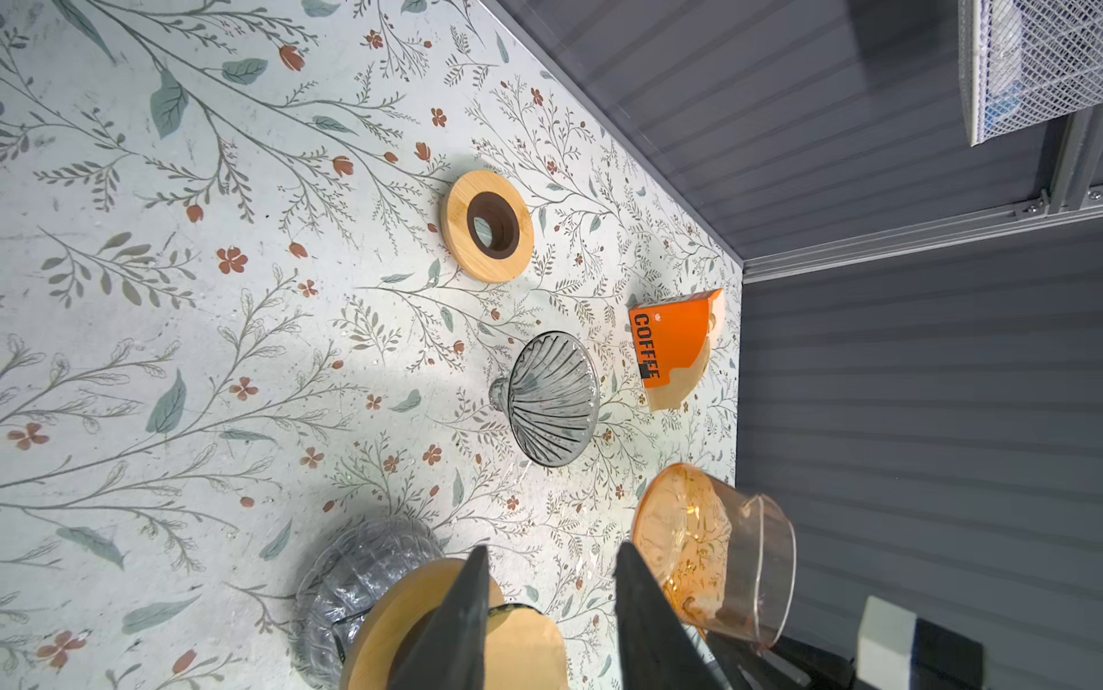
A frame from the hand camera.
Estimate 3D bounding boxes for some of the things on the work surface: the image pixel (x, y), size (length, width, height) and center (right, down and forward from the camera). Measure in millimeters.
- wooden ring: [487, 227]; [93, 91, 27]; [-66, -103, 379] mm

